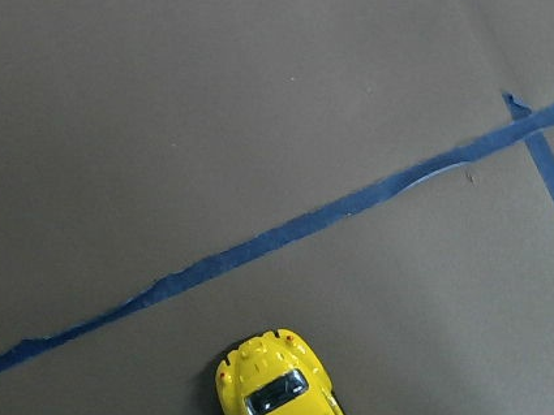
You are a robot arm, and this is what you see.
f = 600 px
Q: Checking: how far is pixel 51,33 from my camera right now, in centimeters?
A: 27.8 cm
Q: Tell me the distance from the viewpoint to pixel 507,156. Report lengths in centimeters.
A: 29.3 cm
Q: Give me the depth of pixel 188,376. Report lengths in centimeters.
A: 26.8 cm
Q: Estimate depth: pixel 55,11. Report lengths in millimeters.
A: 279 mm
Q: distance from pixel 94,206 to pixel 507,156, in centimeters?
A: 19.6 cm
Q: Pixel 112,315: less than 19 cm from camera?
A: No
